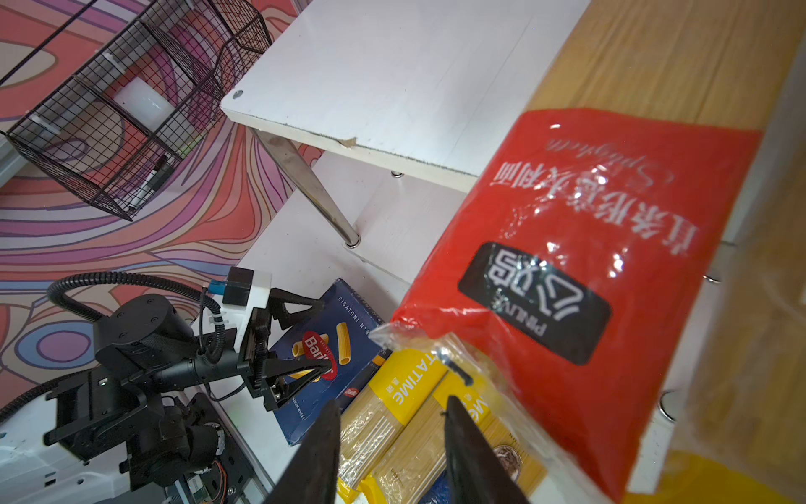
Q1. To aim at the red bag at [561, 277], where should the TCP go, across and up or down (cm)?
A1. Right 5.3 cm; up 4.3 cm.

Q2. distance from fingertips to the spaghetti box at [334, 337] (cm)?
A2. Around 37.3 cm.

Q3. By how much should the gripper move forward to bring its tips level with the red bag at [561, 277] (cm)?
A3. Around 0.9 cm.

